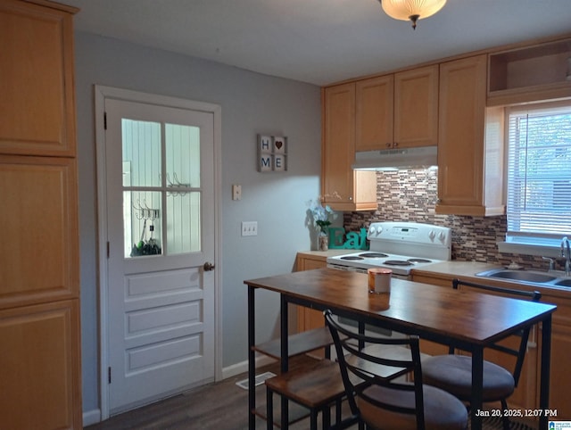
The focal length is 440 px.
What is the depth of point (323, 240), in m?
4.035
